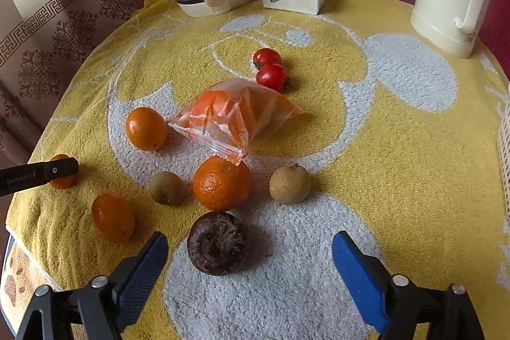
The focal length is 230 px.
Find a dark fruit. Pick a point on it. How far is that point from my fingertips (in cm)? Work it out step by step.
Where the fingertips would meet: at (249, 235), depth ≈ 12.9 cm
Dark fruit: at (218, 243), depth ≈ 13.2 cm
Ahead = object depth − fingertip depth = 13.2 − 12.9 = 0.3 cm
Right of the fingertips ≈ -1.9 cm
Down from the fingertips ≈ 0.6 cm
Distance = √(ahead² + right² + down²) = √(0.3² + (-1.9)² + 0.6²) = 2.0 cm
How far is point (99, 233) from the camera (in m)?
0.147
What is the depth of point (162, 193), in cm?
15.7
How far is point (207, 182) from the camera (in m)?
0.140
